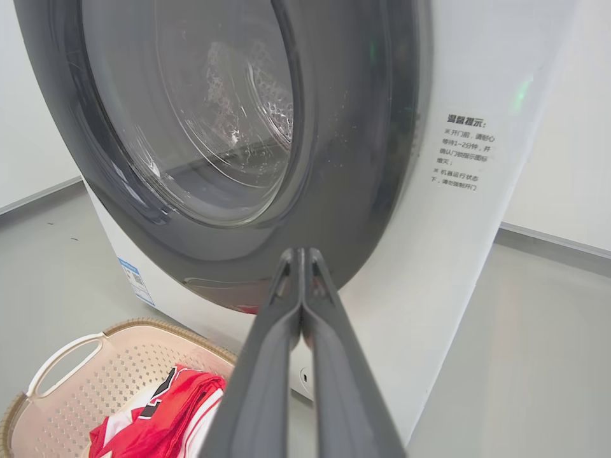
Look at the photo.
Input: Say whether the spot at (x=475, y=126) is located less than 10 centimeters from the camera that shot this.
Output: Nope.
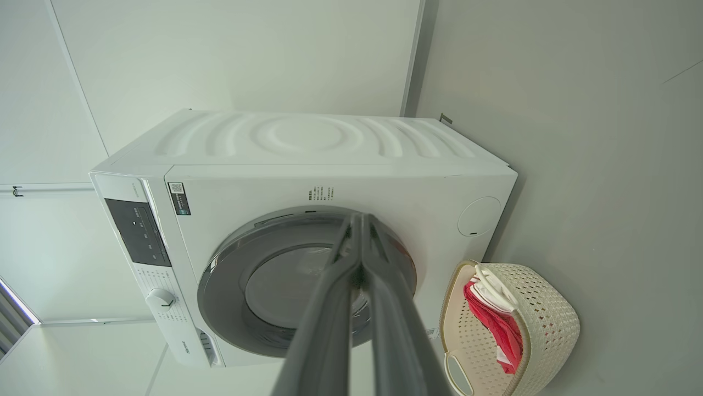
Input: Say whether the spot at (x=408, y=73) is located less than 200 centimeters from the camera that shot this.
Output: Yep.
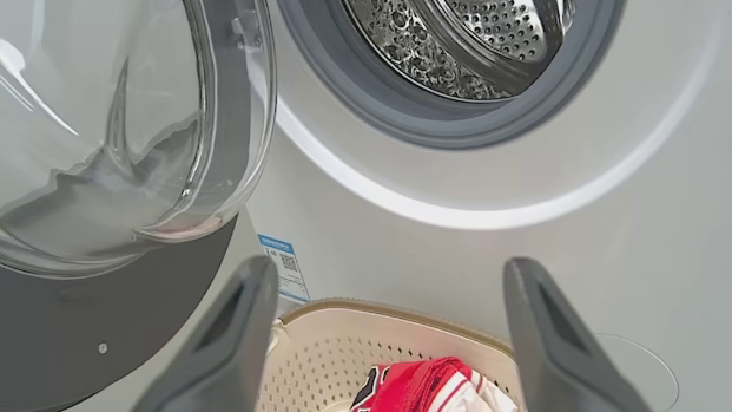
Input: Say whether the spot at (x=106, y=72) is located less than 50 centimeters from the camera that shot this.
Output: Yep.
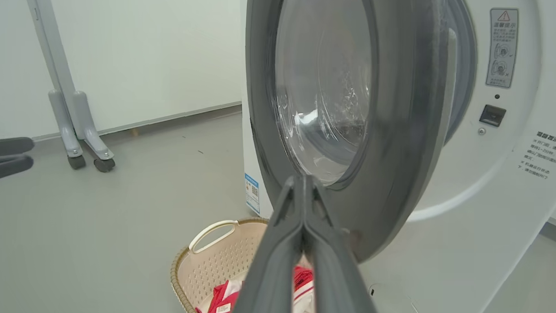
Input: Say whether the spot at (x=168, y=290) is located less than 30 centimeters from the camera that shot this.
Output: Nope.
